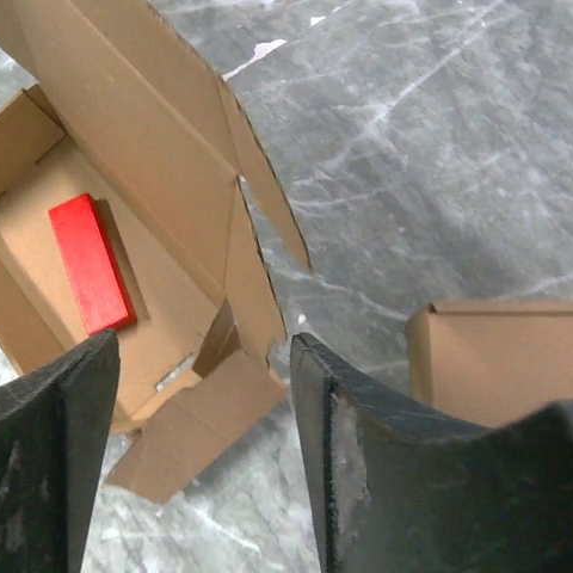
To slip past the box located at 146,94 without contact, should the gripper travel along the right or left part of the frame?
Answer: Right
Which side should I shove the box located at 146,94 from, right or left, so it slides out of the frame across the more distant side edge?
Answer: Left
